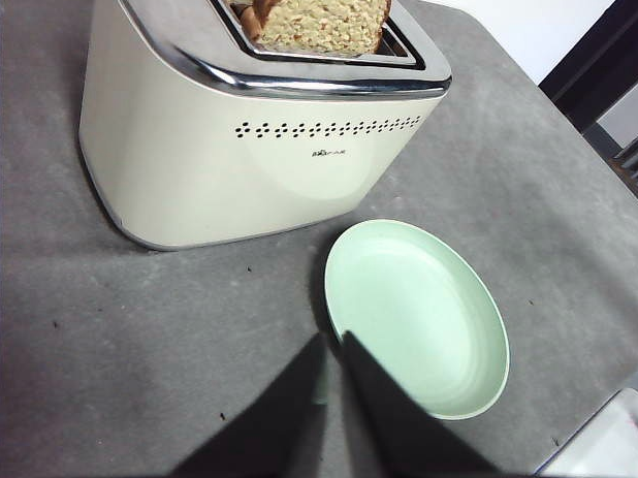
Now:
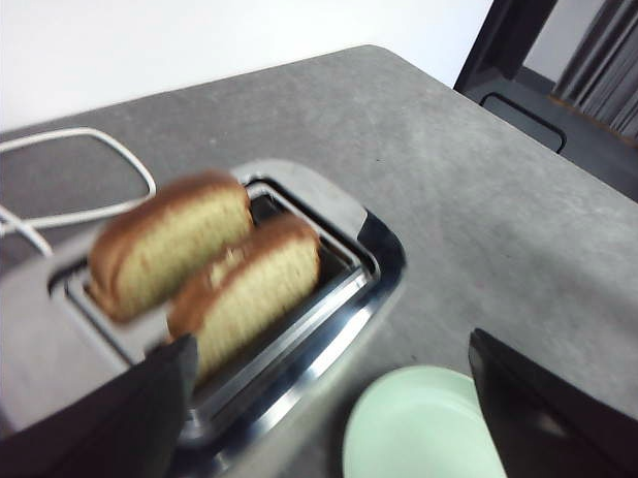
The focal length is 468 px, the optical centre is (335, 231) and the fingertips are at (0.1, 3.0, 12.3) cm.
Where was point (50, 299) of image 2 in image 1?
out of view
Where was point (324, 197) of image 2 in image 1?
[400, 14]
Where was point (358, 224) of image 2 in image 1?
[421, 41]
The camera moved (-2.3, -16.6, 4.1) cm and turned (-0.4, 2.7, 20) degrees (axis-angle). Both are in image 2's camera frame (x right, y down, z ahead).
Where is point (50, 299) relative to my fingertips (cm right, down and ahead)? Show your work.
Match in image 1: out of view, so can't triangulate
Estimated depth ≈ 24.3 cm
Right of the camera = (x - centre x) * depth / focal length = (50 - 335) * 24.3 / 468 = -14.8 cm
Down from the camera = (y - centre y) * depth / focal length = (299 - 231) * 24.3 / 468 = 3.5 cm
From the fingertips = (right, down, depth) - fingertips = (-14.8, 3.5, 24.3) - (0.1, 3.0, 12.3) = (-14.9, 0.5, 12.0) cm
If I closed now, would that point be between the fingertips? no
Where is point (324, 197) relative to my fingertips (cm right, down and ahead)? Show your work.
Match in image 1: (400, 14)
Lens distortion: small
With the camera's turn undone = (400, 14) rotated by (0.4, -2.7, -20) degrees = (300, 5)
Parallax in y = 5 - 197 = -192 px
Pixels from centre = 5 - 231 = -226 px
Depth = (focal length * move down - pixels from centre * move ahead) / parallax = (468 * (-16.6) - (-226) * 4.1) / (-192) = (-7768.8 - (-926.6)) / (-192) = -6842.2 / (-192) = 35.6 cm
Right of the camera = (x - centre x) * depth / focal length = (324 - 335) * 35.6 / 468 = -0.8 cm
Down from the camera = (y - centre y) * depth / focal length = (197 - 231) * 35.6 / 468 = -2.6 cm
From the fingertips = (right, down, depth) - fingertips = (-0.8, -2.6, 35.6) - (0.1, 3.0, 12.3) = (-0.9, -5.6, 23.3) cm
If I closed now, would that point be between the fingertips? no
